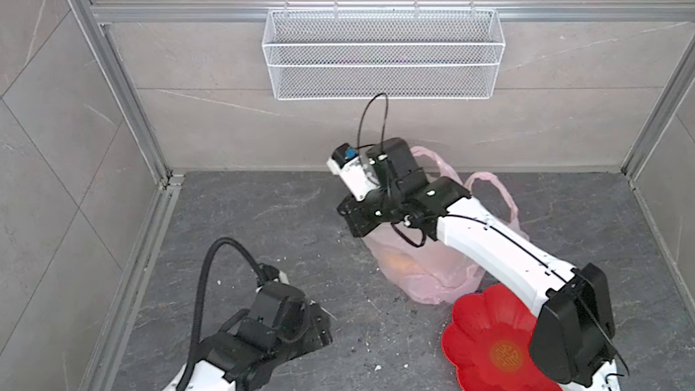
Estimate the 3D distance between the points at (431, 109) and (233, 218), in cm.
52.2
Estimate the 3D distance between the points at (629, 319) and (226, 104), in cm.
97.0
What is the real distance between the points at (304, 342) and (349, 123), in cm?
58.3
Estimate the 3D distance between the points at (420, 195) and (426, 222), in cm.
3.9
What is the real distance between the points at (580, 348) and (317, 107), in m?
0.778
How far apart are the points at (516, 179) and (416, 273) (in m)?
0.414
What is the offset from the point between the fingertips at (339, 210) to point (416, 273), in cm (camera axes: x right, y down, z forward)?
14.9, 12.6, 7.3
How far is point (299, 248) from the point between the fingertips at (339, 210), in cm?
21.5
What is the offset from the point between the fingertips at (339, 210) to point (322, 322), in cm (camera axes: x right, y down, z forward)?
-1.5, 17.5, -13.9
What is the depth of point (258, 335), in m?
0.635
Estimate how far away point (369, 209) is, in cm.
79.6
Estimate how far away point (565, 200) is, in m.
1.177
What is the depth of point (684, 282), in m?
1.089
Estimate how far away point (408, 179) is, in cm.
71.8
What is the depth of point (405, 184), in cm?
71.5
